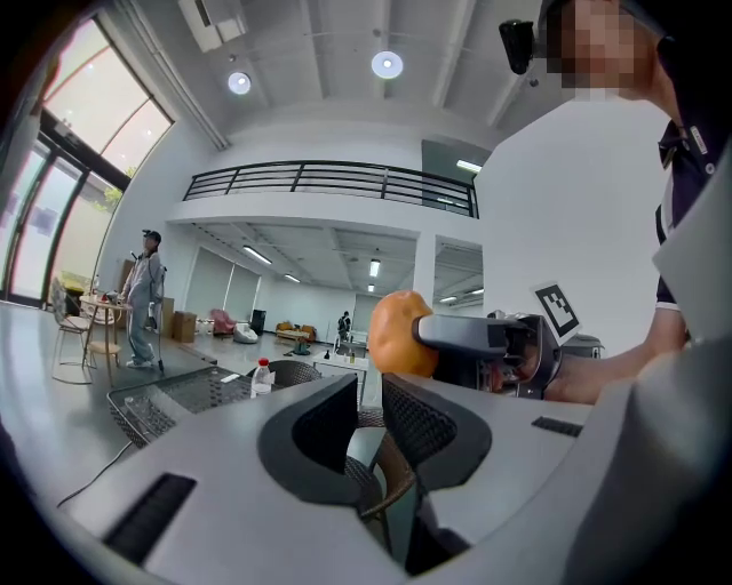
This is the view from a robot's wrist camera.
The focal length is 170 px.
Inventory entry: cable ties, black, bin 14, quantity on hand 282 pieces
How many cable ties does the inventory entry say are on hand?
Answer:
The entry lists 282 pieces on hand.
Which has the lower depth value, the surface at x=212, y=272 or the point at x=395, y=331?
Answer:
the point at x=395, y=331
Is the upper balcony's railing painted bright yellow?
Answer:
No, it's black.
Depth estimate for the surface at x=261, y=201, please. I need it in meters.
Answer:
2.3 m
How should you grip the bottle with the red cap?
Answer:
Gently around its body, kept upright.
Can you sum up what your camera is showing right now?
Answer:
A bright, high-ceilinged room with a railed balcony, where a second gripper is up against a round orange object near my own gripper while people stand around.
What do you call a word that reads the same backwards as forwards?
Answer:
A palindrome.
